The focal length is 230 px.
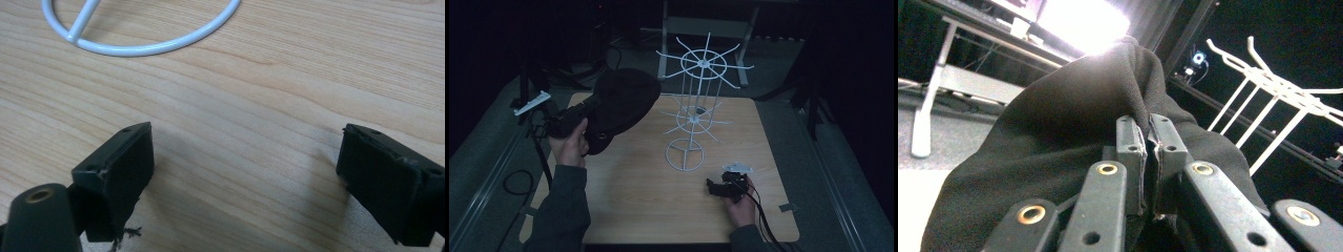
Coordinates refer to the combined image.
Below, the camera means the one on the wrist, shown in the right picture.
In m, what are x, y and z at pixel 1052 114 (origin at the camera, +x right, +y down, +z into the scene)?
(-0.044, -0.007, 0.147)

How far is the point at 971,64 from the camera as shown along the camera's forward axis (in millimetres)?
1705

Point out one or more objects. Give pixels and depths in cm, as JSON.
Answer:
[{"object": "black hat", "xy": [1071, 121], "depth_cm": 14.3}]

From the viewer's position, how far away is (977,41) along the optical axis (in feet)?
5.361

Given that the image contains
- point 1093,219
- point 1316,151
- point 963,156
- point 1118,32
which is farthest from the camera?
point 1118,32

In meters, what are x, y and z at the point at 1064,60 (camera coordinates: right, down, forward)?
(-0.284, -0.332, 1.147)

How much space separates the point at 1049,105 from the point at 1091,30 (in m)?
1.725

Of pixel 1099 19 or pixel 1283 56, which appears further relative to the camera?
pixel 1099 19

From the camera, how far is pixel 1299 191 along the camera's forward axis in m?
1.025

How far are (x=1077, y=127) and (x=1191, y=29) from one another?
152.7 centimetres

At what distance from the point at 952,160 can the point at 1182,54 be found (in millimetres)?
1548

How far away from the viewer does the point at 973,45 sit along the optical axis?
65.06 inches

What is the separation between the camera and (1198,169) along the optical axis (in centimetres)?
7.4

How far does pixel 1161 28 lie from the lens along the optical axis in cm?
220.5

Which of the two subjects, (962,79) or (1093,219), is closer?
(1093,219)

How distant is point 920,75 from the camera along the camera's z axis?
1739 millimetres

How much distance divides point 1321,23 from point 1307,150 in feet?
2.033

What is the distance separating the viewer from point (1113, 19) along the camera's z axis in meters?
1.750
